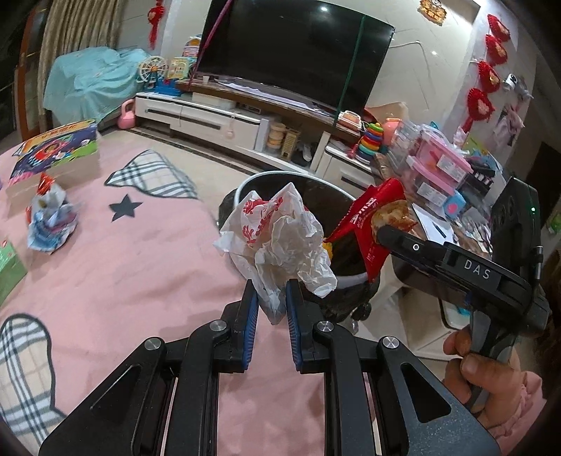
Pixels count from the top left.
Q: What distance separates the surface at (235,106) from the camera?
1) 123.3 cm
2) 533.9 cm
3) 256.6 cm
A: 1)
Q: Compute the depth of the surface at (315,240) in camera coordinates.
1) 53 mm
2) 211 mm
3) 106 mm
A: 3)
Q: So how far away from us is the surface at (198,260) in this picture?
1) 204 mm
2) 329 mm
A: 1)
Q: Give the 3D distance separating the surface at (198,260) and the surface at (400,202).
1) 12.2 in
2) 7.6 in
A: 2)
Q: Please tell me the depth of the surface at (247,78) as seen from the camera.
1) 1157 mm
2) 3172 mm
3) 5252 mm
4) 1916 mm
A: 1)
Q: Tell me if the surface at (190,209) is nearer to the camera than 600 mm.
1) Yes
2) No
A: 1)
